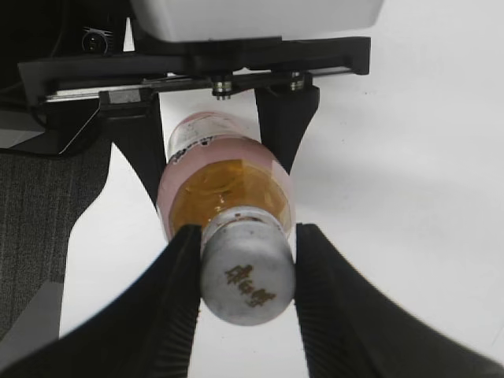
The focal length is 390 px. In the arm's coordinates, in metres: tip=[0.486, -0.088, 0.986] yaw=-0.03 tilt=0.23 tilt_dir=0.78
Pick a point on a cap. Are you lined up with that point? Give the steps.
Cap: pixel (246, 274)
Going straight down, the gripper lands at: (250, 255)
Offset right in the picture ≈ -0.002 m
Offset up in the picture ≈ -0.002 m
Picture right, in the arm's axes = (cos(yaw), sin(yaw)) = (cos(-0.03), sin(-0.03)) = (1.000, -0.030)
Picture up, in the arm's axes = (-sin(yaw), cos(yaw)) = (0.030, 1.000)
Move = offset right × picture right + offset up × picture up = -0.002 × (1.000, -0.030) + (-0.002) × (0.030, 1.000) = (-0.002, -0.002) m
Goal = tip + move = (0.486, -0.088) + (-0.002, -0.002) = (0.484, -0.090) m
Distance to move = √((-0.002)² + (-0.002)²) = 0.003 m
Lined up (within 0.02 m)? 0.003 < 0.02, so yes
